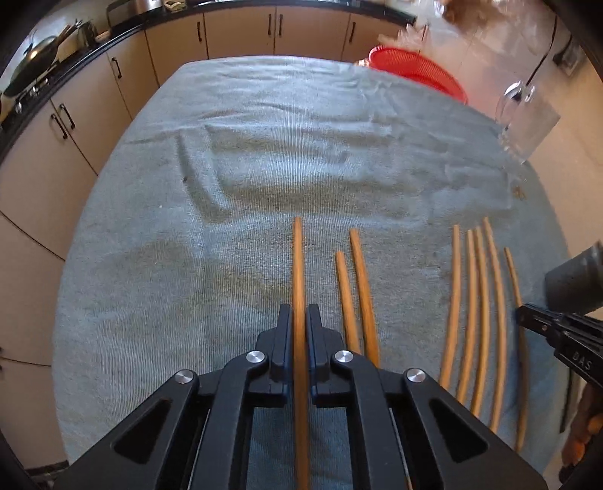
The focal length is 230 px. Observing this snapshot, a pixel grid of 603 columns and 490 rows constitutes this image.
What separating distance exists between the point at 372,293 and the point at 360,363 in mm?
77

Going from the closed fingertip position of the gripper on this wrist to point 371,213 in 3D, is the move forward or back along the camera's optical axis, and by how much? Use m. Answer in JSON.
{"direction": "forward", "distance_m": 0.035}

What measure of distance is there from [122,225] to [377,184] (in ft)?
0.677

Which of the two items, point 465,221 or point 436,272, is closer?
point 436,272

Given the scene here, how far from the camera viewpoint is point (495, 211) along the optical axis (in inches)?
7.49

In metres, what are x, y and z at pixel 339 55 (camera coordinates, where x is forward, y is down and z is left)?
(0.908, -1.058, -0.216)

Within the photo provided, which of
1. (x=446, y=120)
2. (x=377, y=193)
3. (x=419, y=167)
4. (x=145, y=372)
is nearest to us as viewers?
(x=145, y=372)

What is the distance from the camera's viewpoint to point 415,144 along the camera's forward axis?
0.691 feet

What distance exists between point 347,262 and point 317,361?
0.277 ft

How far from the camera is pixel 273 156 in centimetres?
17.8

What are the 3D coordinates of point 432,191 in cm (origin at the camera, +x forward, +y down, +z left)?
(18.4, -5.6, -12.4)

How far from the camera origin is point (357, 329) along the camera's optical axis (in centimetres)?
13.0

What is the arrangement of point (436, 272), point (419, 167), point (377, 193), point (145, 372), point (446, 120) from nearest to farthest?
point (145, 372) < point (436, 272) < point (377, 193) < point (419, 167) < point (446, 120)

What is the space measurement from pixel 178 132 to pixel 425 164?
0.249 metres

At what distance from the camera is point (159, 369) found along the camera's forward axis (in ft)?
0.349

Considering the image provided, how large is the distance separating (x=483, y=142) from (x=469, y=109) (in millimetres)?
133

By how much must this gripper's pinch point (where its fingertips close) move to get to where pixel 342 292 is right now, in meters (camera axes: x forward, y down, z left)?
(0.007, -0.010, -0.027)

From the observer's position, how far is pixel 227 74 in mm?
241

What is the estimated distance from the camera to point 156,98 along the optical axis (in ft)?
0.695

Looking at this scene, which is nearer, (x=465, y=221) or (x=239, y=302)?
(x=239, y=302)

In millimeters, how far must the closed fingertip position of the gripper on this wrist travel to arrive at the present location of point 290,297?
10

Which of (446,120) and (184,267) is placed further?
(446,120)

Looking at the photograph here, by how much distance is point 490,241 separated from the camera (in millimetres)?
169

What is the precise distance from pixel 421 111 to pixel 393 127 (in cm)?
9.8

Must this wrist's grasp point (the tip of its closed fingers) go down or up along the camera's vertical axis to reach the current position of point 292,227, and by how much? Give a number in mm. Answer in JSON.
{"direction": "up", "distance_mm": 50}

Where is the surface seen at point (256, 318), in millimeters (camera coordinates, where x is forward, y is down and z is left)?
(127, 38, 24)

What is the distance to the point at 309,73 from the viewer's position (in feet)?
0.843
